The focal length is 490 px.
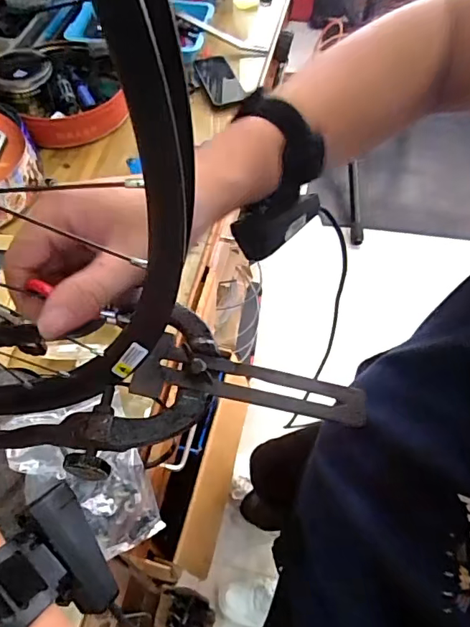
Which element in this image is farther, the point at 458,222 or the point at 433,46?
the point at 458,222

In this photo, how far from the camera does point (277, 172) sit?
318 mm

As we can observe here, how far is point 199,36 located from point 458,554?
123.7cm

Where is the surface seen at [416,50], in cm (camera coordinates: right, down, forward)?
(12.7, -18.5, 36.6)

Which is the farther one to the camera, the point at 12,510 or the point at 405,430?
the point at 12,510

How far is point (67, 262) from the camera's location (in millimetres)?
284

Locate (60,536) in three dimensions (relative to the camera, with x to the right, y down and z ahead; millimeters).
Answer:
(-95, 122, 257)

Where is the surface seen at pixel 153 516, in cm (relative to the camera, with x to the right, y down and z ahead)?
(-10.8, 26.7, 62.6)

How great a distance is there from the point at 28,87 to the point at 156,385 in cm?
87.1

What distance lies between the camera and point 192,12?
120.7cm

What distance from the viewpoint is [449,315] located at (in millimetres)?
309

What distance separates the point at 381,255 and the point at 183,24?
4.144 feet

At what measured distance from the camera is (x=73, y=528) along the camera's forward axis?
263mm

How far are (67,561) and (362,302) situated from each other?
202.8 cm

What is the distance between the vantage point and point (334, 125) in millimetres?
378

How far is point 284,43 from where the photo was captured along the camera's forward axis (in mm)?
1323

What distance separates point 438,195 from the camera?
6.669 ft

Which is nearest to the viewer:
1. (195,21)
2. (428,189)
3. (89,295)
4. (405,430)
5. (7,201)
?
(89,295)

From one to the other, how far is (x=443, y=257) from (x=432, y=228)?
156mm

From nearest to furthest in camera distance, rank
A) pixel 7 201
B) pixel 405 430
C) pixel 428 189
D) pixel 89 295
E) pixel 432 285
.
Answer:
pixel 89 295, pixel 405 430, pixel 7 201, pixel 428 189, pixel 432 285

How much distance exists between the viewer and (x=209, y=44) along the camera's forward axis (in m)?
1.191

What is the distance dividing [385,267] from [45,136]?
1553mm

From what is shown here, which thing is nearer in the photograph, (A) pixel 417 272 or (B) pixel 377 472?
(B) pixel 377 472
